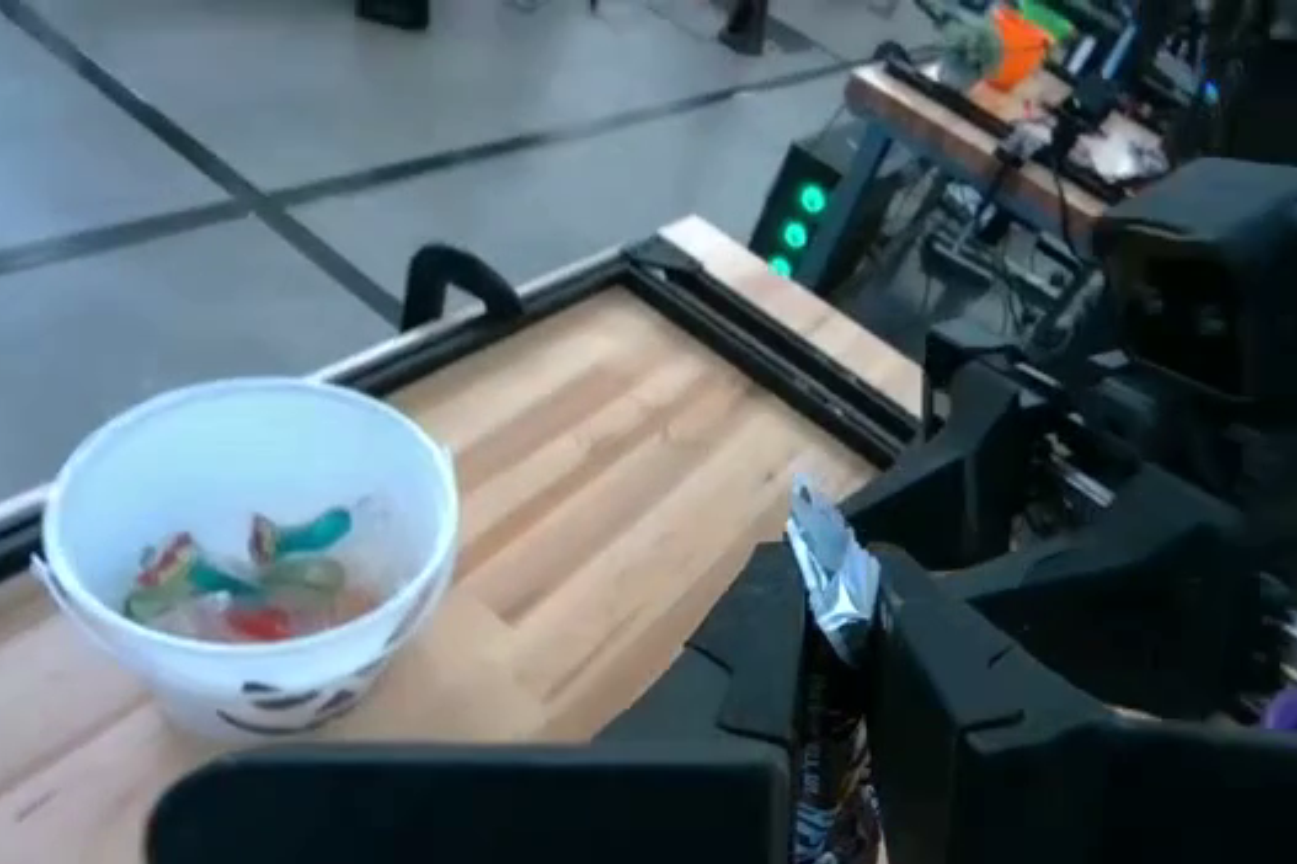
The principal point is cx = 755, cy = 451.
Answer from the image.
Query: From the gripper camera's point of view, where exactly is the silvery wrapper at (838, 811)? Please answer with x, y, z in cm using the axes x forward, y right, z up.
Result: [9.6, 1.0, -4.4]
